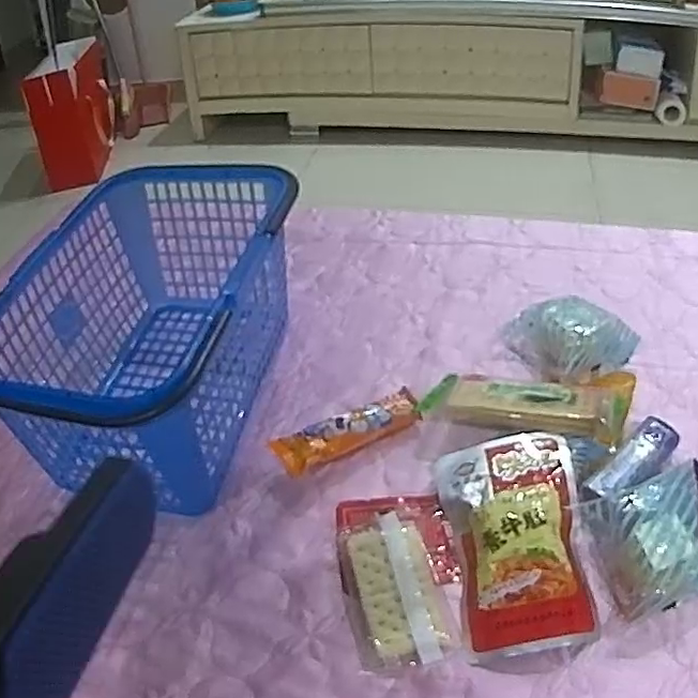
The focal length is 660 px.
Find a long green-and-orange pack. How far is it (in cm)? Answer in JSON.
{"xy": [536, 403], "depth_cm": 41.8}
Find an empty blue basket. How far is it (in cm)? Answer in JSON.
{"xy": [135, 331], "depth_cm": 52.6}
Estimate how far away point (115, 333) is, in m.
0.499
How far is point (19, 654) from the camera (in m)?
0.060
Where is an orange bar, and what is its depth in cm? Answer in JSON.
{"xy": [344, 429], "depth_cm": 41.2}
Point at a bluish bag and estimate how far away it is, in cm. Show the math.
Position in the image: (571, 336)
Edges: (512, 355), (625, 322)
Size in pixels = sqrt((625 - 512)^2 + (355 - 322)^2) = 118 px
Real size: about 9.0 cm
Distance = focal length * real size / size in pixels = 660 * 9.0 / 118 = 50.3 cm
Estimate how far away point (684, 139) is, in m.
1.706
